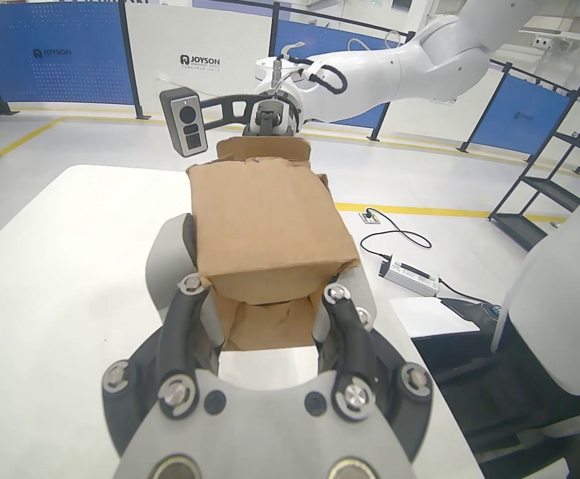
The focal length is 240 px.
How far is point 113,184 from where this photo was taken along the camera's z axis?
0.44 m

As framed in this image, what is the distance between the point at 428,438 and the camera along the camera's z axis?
0.24 meters

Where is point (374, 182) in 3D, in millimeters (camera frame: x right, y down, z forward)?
(763, -520, 2196)

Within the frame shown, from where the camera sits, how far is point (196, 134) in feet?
0.82

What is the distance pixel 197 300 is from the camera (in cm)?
7.9

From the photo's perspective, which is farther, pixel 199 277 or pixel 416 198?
pixel 416 198

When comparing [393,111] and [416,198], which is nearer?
[416,198]

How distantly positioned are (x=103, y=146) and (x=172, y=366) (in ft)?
8.34

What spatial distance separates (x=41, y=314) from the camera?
0.752 ft

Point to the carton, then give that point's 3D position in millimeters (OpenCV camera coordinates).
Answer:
(267,220), at (-10, -8, 101)

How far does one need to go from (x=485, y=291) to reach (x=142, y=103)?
3.44m

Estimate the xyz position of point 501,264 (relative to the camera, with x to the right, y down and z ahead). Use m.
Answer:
(1.374, 0.164, 1.580)

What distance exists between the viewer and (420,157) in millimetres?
2923

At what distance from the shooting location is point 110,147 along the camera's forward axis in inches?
73.25

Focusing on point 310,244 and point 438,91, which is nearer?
point 310,244

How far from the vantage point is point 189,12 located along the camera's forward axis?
1.99 meters

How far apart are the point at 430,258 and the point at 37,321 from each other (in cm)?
170.3

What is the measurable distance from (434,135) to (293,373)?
4024mm
